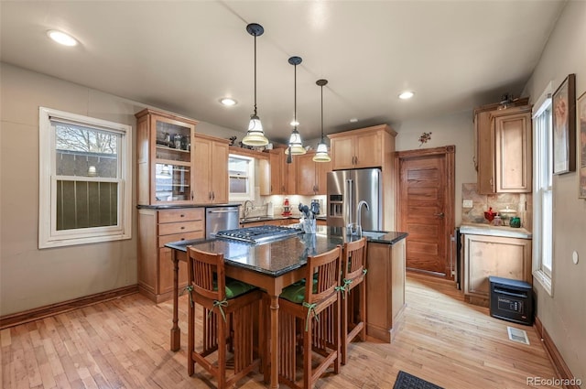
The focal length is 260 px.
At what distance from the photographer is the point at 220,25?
6.43 ft

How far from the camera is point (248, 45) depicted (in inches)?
86.9

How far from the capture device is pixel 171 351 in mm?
2178

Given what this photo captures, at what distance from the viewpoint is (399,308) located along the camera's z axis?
2.55 m

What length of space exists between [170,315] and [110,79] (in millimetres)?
2717

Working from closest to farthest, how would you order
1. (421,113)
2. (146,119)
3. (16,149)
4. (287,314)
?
(287,314) < (16,149) < (146,119) < (421,113)

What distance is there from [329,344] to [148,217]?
266 cm

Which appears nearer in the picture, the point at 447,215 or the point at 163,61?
the point at 163,61

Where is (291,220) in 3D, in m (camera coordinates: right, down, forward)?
(-0.03, 0.53, 5.23)

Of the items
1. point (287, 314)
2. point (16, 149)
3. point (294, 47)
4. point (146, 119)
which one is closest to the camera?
point (287, 314)

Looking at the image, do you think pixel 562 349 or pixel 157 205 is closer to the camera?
pixel 562 349

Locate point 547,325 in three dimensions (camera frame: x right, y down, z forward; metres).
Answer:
(2.19, 1.13, 2.20)

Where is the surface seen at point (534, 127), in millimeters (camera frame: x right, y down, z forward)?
(2536, -703, 2682)

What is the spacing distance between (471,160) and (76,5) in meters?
4.72

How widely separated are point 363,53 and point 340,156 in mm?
2209

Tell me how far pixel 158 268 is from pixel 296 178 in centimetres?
308

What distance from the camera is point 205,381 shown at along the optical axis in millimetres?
1838

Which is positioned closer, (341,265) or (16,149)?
(341,265)

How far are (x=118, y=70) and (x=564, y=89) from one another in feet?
12.6

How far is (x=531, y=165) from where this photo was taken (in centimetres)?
275

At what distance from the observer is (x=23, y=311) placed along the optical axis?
264 centimetres

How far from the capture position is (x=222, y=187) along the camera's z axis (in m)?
4.27

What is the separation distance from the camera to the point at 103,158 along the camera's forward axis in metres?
3.28
